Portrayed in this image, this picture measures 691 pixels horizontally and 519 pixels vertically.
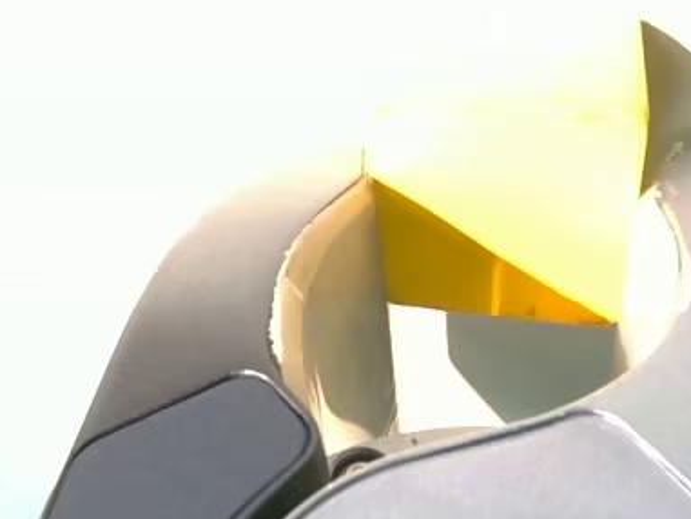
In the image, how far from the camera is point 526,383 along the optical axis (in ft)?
0.595

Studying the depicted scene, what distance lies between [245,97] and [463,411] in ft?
0.335

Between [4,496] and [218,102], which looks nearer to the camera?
[218,102]

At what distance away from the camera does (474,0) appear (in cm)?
12.9

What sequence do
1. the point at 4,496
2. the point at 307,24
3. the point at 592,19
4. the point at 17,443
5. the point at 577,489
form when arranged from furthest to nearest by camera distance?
the point at 4,496 → the point at 17,443 → the point at 307,24 → the point at 592,19 → the point at 577,489

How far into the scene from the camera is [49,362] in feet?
0.834

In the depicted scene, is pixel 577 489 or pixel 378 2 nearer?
pixel 577 489

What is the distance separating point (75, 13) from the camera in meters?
0.161

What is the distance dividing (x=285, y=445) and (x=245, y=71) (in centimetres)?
10.7

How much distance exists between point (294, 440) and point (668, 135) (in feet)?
0.331

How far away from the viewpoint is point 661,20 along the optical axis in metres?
0.120

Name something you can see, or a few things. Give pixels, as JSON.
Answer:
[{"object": "yellow cube", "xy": [508, 205]}]

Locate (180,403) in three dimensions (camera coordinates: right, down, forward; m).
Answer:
(-0.017, 0.015, 0.074)

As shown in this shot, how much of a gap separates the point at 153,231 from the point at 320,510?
148 mm

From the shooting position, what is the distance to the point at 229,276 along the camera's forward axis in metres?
0.088

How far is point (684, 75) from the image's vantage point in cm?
12.5

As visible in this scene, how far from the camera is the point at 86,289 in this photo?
22.3 cm

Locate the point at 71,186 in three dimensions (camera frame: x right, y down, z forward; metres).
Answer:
(-0.075, -0.020, 0.196)
